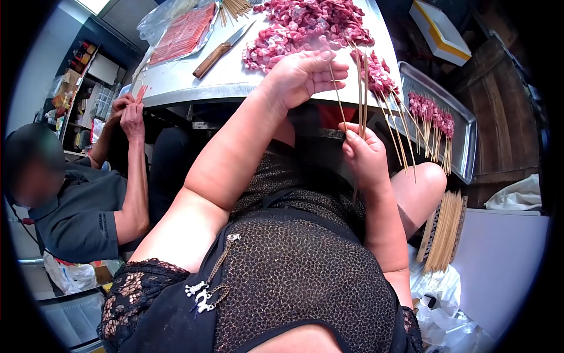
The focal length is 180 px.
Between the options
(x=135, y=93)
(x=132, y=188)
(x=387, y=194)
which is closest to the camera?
(x=387, y=194)

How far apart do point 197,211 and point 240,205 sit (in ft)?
0.667

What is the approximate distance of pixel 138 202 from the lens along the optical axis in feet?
1.137

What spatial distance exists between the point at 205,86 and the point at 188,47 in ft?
0.634

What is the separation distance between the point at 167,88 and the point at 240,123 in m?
0.357

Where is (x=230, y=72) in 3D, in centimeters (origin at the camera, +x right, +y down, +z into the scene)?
(-11.6, -23.0, 36.9)

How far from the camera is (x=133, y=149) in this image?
15.70 inches

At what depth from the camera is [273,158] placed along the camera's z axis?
0.438 metres

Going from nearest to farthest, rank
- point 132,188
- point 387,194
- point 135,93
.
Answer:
point 387,194, point 132,188, point 135,93

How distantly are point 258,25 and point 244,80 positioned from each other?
0.664 feet

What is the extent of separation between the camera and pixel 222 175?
251mm

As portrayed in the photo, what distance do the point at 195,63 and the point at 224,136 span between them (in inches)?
12.79

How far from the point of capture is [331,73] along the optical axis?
9.86 inches

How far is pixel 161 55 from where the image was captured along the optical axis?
0.425 meters

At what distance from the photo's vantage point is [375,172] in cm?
26.7

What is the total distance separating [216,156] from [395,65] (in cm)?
41.9

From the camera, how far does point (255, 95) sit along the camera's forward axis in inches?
9.62

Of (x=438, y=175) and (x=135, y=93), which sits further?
(x=135, y=93)

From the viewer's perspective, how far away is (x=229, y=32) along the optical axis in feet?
1.277

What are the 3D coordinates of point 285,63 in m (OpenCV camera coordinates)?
(0.009, -0.154, 0.229)

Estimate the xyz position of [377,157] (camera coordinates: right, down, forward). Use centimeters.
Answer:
(16.1, -2.2, 26.5)
